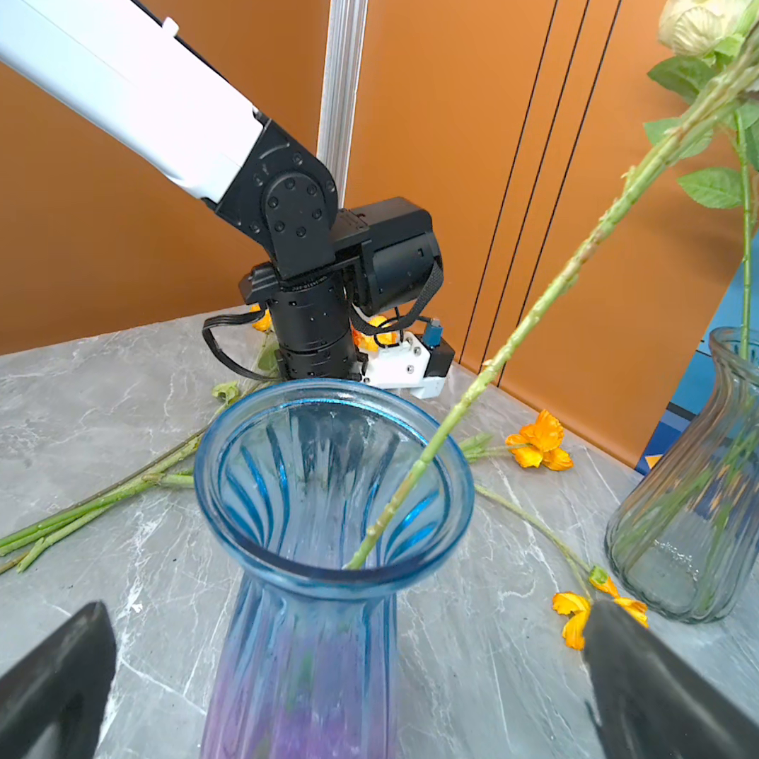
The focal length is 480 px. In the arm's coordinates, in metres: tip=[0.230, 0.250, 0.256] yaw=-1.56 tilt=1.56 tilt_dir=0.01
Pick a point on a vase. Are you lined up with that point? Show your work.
Vase: pixel (687, 527)
Spot straight below the gripper: below the image
Error right in the image ≈ 0.297 m
Error up in the image ≈ 0.226 m
Image right, in the arm's axes = (cos(yaw), sin(yaw)) = (cos(-1.56), sin(-1.56)) = (0.011, -1.000)
Image up, in the arm's axes = (-sin(yaw), cos(yaw)) = (1.000, 0.011)
Move = error right × image right + error up × image up = 0.297 × (0.011, -1.000) + 0.226 × (1.000, 0.011) = (0.229, -0.295) m
Goal = tip + move = (0.230, 0.250) + (0.229, -0.295) = (0.459, -0.045) m
Length of the move = √(0.229² + (-0.295)²) = 0.373 m
Lined up (within 0.02 m)? 0.373 ≥ 0.02, so no
